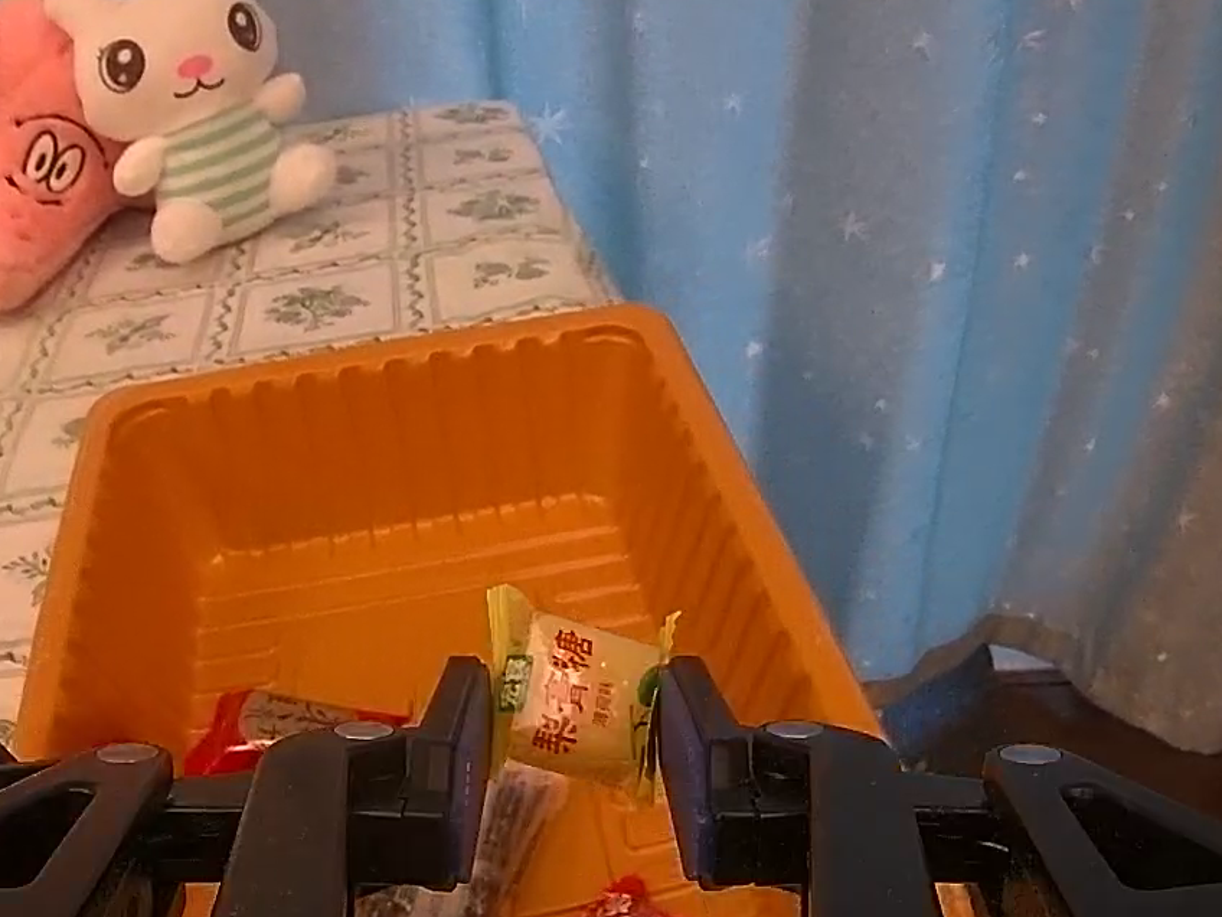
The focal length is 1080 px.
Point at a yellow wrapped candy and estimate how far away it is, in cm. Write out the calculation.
Location: (585, 698)
Edge pixels: (557, 772), (579, 622)
Size in pixels = √((579 - 557)² + (772 - 622)²) = 152 px
Actual size ≈ 2.0 cm
Depth = focal length × actual size / size in pixels = 1080 × 2.0 / 152 = 14.2 cm
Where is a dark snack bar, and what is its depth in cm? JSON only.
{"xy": [513, 835], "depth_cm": 27.0}
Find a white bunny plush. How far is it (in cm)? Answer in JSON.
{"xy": [189, 92], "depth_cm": 54.4}
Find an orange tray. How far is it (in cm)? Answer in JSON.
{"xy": [146, 496], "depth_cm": 36.5}
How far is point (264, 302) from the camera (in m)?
0.54
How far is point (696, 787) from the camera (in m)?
0.10
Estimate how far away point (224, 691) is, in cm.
34.0
